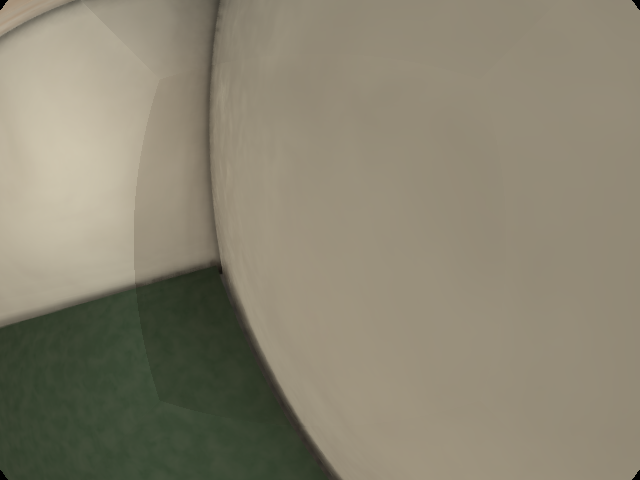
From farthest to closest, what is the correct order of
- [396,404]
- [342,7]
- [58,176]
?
1. [58,176]
2. [396,404]
3. [342,7]

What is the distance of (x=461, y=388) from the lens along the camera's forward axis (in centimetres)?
7.9

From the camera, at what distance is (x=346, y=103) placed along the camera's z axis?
10.1cm

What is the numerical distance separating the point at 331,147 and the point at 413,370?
0.13 m

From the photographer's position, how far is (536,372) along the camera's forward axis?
0.160 ft

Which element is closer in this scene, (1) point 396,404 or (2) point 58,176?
(1) point 396,404

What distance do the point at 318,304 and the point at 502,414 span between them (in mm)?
146

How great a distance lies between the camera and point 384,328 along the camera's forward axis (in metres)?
0.12

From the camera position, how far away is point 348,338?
0.15 m

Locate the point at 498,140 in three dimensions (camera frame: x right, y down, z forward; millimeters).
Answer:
(52, -29, 52)

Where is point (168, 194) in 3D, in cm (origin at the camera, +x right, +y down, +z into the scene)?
(-37.0, -11.1, 49.1)

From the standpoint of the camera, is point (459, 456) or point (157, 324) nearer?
point (459, 456)

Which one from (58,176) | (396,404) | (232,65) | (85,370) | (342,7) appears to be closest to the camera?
(342,7)

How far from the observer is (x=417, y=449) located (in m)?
0.11

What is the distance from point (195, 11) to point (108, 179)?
394 mm

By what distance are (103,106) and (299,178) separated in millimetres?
473

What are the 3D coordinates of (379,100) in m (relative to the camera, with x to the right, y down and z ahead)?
(0.025, -0.058, 0.084)

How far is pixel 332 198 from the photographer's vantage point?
0.429ft

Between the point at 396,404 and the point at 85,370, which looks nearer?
the point at 396,404

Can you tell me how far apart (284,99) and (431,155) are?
4.78 inches

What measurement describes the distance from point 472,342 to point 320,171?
0.382 feet

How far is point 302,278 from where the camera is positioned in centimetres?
19.3

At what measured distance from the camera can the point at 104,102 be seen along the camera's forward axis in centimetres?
26.5
